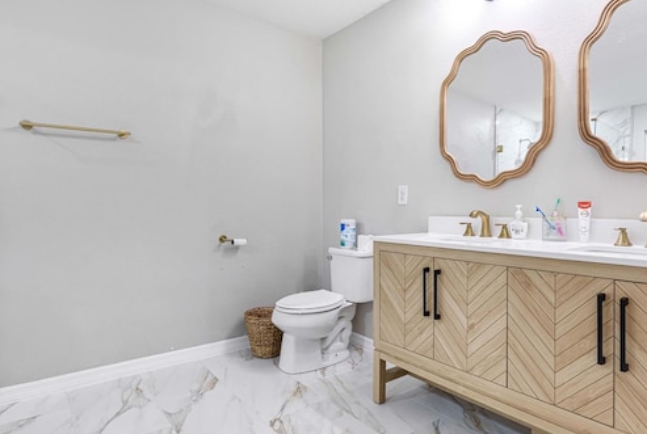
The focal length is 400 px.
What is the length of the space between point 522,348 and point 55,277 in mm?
2316

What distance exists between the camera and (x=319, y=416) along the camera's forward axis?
1891 mm

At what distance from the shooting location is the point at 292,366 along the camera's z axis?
7.85ft

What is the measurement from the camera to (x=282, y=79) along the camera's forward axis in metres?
3.02

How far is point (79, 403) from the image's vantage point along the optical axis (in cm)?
210

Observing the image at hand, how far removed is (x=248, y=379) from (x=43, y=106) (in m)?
1.85

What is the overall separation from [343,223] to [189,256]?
1034mm

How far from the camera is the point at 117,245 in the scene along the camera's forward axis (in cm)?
243

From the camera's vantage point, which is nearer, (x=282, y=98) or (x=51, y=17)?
(x=51, y=17)

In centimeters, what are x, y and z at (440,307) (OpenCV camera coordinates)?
(50, 39, 171)

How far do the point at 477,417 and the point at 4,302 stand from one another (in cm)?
240

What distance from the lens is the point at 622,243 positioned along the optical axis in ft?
4.90

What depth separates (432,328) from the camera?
68.7 inches

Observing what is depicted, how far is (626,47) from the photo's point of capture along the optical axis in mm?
1529

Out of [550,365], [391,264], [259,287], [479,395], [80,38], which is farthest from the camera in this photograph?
[259,287]

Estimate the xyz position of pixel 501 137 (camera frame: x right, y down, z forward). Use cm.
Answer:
(89, -40, 196)

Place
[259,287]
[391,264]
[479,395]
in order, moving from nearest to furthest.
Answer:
[479,395]
[391,264]
[259,287]

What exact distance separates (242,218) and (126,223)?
72cm

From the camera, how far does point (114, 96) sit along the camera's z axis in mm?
2409

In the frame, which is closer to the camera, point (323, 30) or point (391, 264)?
point (391, 264)

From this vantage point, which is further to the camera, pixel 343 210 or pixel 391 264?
pixel 343 210

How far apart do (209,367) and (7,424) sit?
95 centimetres

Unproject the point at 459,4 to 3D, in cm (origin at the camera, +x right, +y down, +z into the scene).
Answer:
(75, -116, 215)
